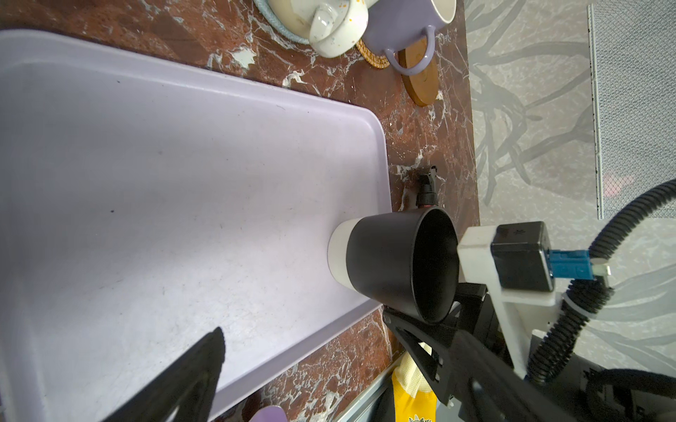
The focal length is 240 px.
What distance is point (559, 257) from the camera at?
13.3 cm

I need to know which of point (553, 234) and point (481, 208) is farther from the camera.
point (481, 208)

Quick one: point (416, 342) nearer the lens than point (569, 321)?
no

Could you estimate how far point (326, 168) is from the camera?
25.0 cm

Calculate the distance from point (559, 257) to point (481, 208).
58.6 cm

